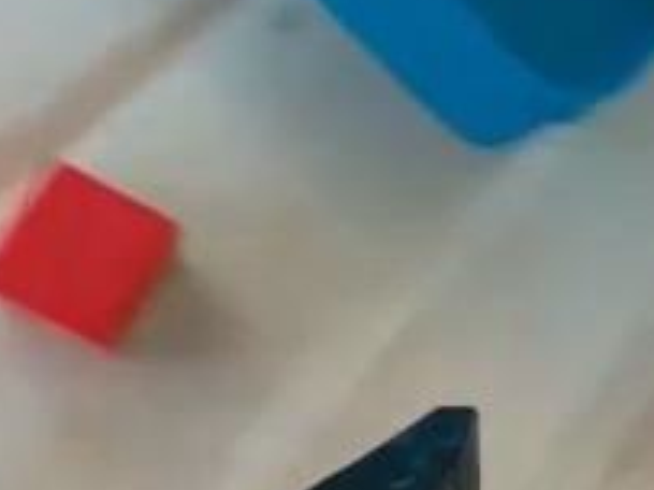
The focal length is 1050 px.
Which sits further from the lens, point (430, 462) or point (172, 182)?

point (172, 182)

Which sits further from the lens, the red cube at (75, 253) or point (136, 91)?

point (136, 91)

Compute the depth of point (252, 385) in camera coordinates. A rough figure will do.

262 mm

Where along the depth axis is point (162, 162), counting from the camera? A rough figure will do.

271 mm

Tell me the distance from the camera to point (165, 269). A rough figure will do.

266 mm

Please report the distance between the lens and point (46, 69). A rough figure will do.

273 mm

